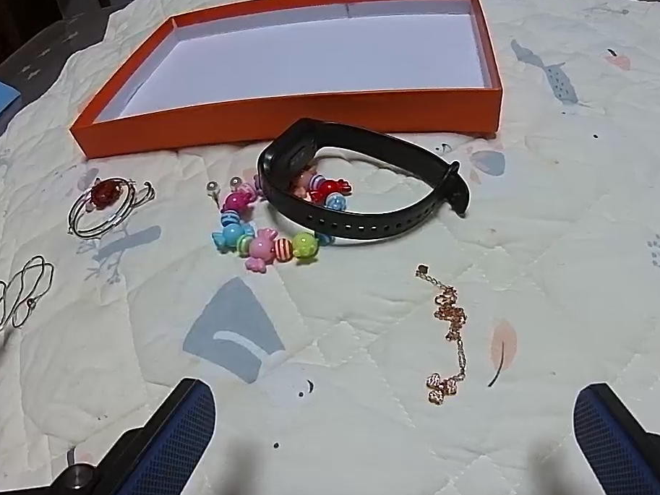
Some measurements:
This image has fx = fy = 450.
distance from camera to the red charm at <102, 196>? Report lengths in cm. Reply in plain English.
Depth: 24.0cm.
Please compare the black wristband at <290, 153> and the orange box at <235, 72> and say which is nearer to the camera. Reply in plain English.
The black wristband is the nearer one.
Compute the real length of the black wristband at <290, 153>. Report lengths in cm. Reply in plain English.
10.1cm or so.
